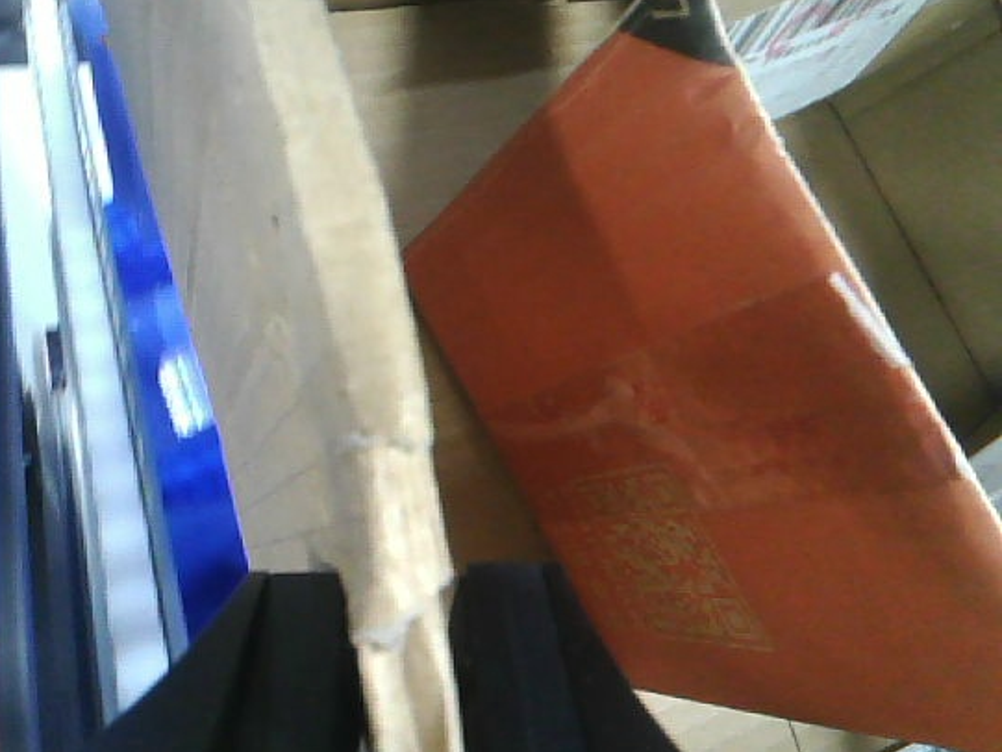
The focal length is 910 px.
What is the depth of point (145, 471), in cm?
43.3
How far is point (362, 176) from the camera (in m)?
0.086
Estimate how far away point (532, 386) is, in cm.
24.9
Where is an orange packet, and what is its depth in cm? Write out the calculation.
Location: (688, 371)
Edges: (541, 110), (886, 736)
Apparent span = √((886 − 541)² + (736 − 110)²) = 715 px
Actual span ≈ 15.1 cm
Distance = focal length × actual span ÷ apparent span = 910 × 15.1 ÷ 715 = 19.2 cm
